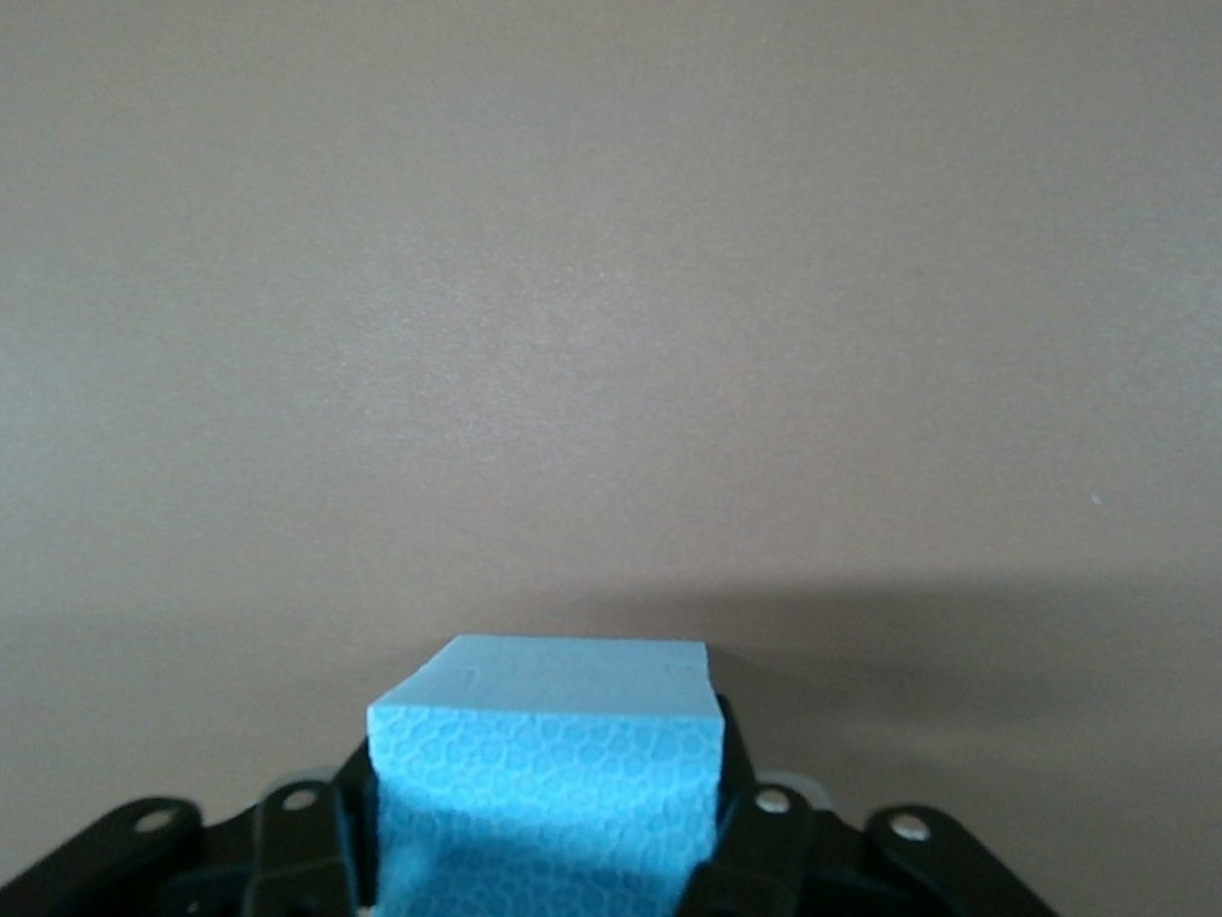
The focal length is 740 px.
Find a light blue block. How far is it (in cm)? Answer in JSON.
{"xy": [548, 765], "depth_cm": 11.9}
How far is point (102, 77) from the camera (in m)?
0.200
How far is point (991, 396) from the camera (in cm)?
17.2
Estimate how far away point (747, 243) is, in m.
0.179
